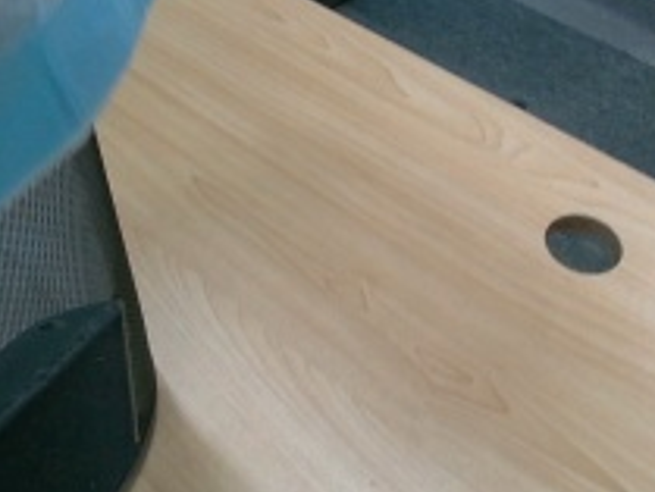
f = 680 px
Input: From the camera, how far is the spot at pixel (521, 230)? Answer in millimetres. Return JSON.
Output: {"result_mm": 443}
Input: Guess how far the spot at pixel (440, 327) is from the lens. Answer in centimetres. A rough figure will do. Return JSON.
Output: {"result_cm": 39}
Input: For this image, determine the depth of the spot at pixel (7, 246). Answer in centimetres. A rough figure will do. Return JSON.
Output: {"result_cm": 21}
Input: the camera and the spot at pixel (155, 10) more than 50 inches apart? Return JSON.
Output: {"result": false}
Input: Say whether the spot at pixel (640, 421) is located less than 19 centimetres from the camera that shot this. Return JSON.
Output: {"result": false}
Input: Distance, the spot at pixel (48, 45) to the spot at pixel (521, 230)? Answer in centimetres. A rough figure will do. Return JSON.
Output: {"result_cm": 35}
